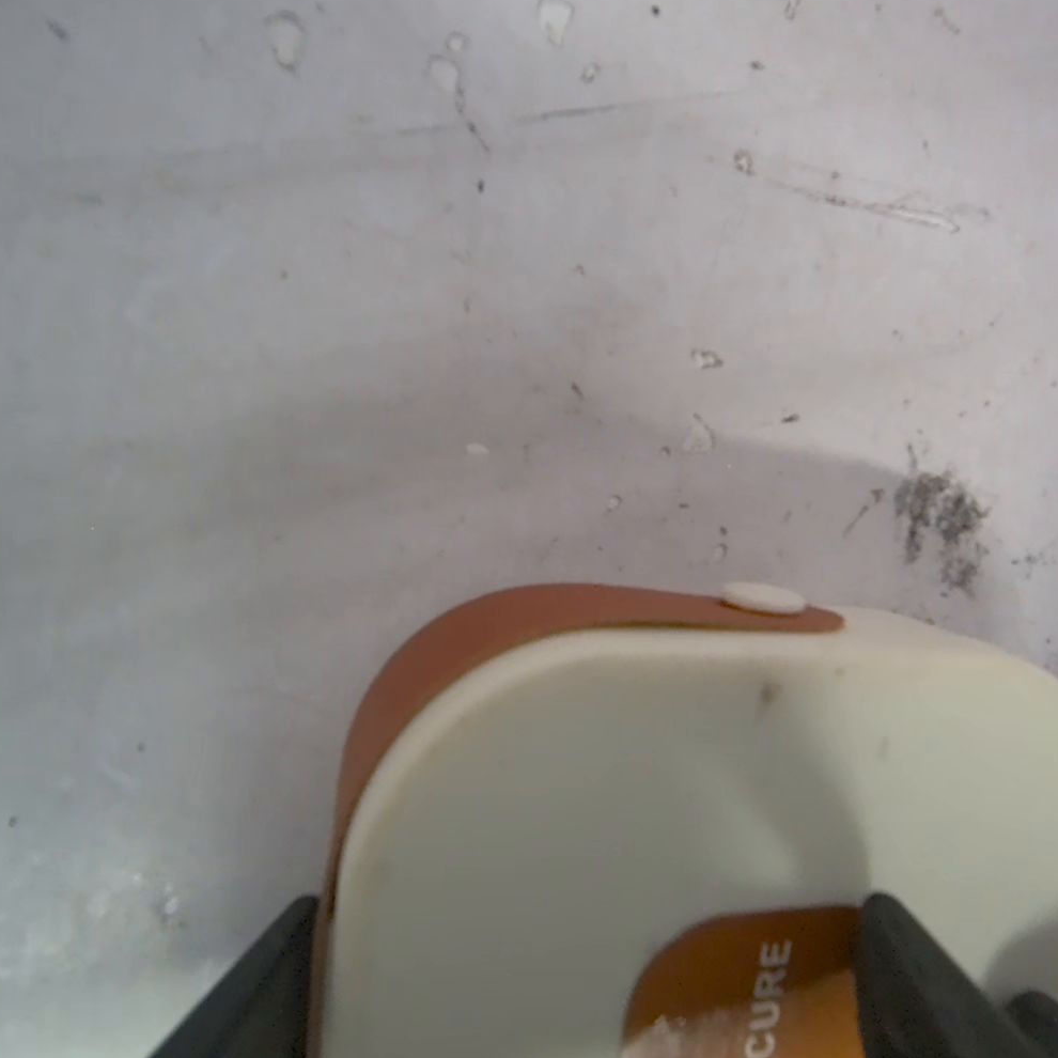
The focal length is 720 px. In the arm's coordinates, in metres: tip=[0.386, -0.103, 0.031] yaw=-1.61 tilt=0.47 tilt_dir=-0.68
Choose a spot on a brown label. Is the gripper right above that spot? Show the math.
Brown label: at (748, 1055)
Spot straight below the gripper: (604, 938)
Offset right in the image ≈ 0.016 m
Offset up in the image ≈ -0.012 m
Image right, in the arm's axes = (cos(yaw), sin(yaw)) = (cos(-1.61), sin(-1.61)) = (-0.039, -0.999)
Image up, in the arm's axes = (-sin(yaw), cos(yaw)) = (0.999, -0.039)
Move = offset right * image right + offset up * image up = 0.016 * (-0.039, -0.999) + (-0.012) * (0.999, -0.039) = (-0.013, -0.016) m
New position = tip + move = (0.386, -0.103) + (-0.013, -0.016) = (0.373, -0.119) m
Length of the move = sqrt((-0.013)^2 + (-0.016)^2) = 0.021 m
Lined up (within 0.02 m)? 0.021 >= 0.02, so no
